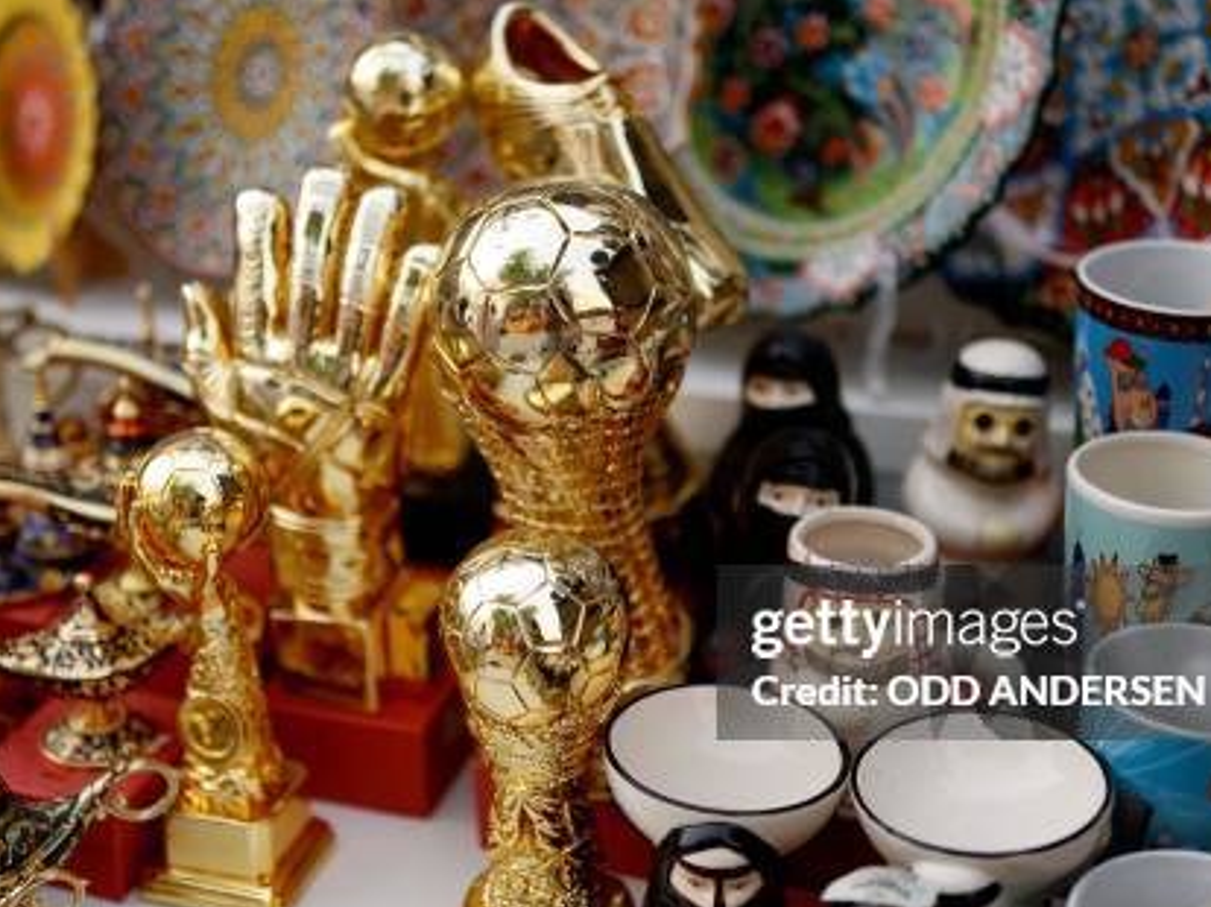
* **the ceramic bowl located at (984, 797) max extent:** 9.3 cm
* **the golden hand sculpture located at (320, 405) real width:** 8.2 cm
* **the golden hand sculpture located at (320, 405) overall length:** 20.9 cm
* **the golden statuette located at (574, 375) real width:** 8.9 cm
